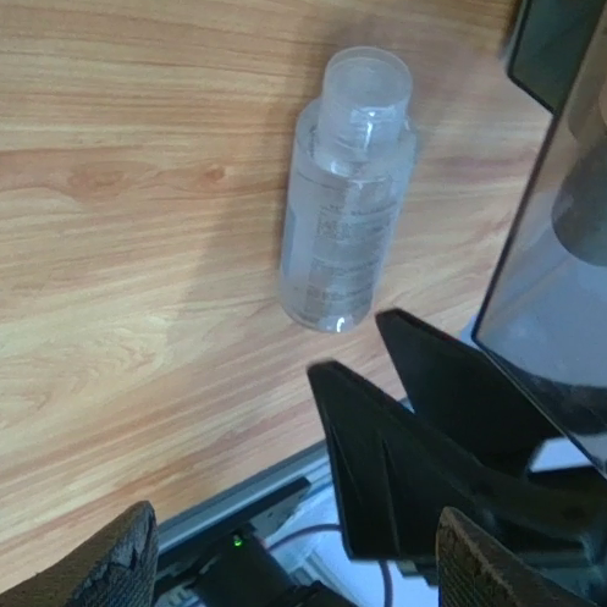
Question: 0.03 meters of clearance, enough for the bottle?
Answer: No

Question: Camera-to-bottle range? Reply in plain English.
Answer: Its depth is about 0.26 meters.

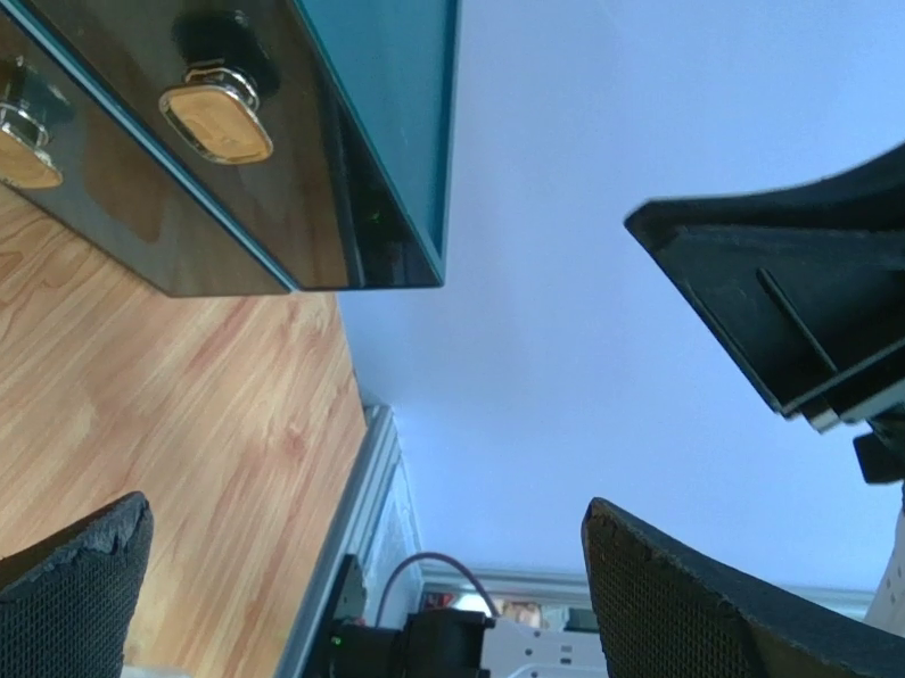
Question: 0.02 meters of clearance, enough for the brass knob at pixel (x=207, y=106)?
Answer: No

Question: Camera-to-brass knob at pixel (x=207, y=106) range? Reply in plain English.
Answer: Its depth is about 0.22 meters.

